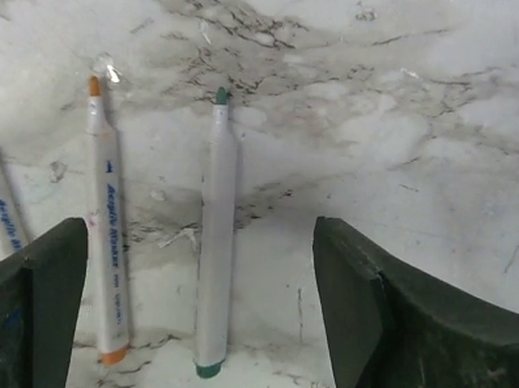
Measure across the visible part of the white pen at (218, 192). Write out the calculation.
True span ≈ 11.6 cm
Edges: (210, 377), (224, 88)
Span in the image = sqrt((224 - 210)^2 + (377 - 88)^2) = 289 px
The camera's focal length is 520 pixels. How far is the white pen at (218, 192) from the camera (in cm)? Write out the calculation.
Depth = focal length * true span / span in the image = 520 * 11.6 / 289 = 20.9 cm
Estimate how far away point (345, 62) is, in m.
0.186
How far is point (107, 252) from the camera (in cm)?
19.9
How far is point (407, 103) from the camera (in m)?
0.186
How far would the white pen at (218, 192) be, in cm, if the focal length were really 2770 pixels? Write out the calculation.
Depth = focal length * true span / span in the image = 2770 * 11.6 / 289 = 111.2 cm
